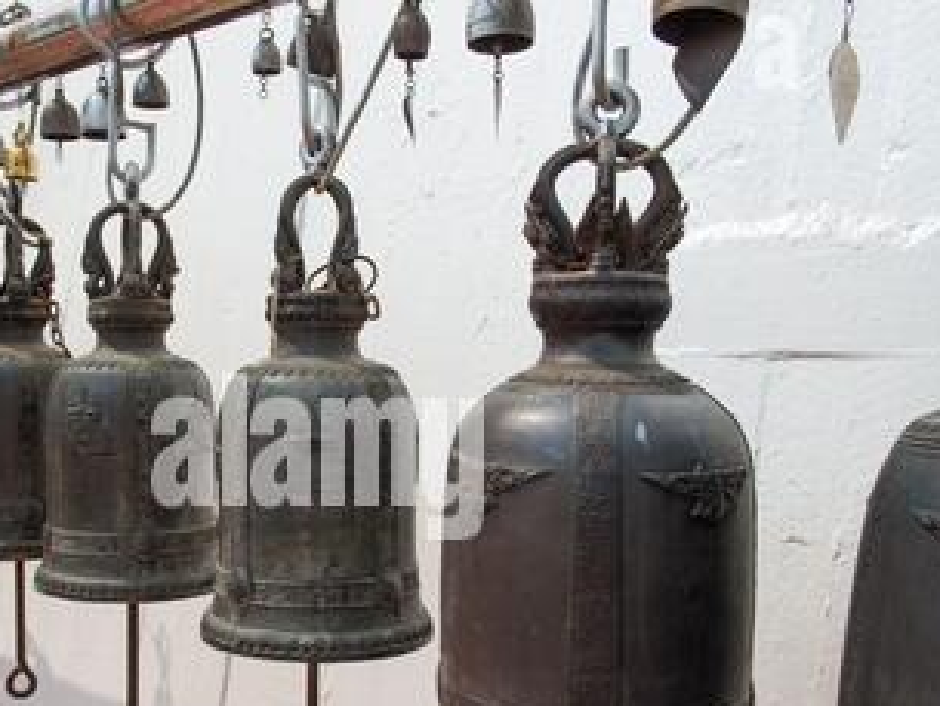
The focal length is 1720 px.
**Question:** Can you tell whether the ornate bell crown at pixel (605, 217) is broader than 0.22 meters? Answer yes or no.
**Answer:** No.

**Question:** Can you tell me which is farther away, the ornate bell crown at pixel (605, 217) or the bronze bell at pixel (334, 485)? Tell me briefly.
**Answer:** The bronze bell, by depth.

**Question:** What's the camera's distance to the small bell at pixel (124, 451)? Tell me briefly.
**Answer:** It's roughly 1.78 meters from the lens.

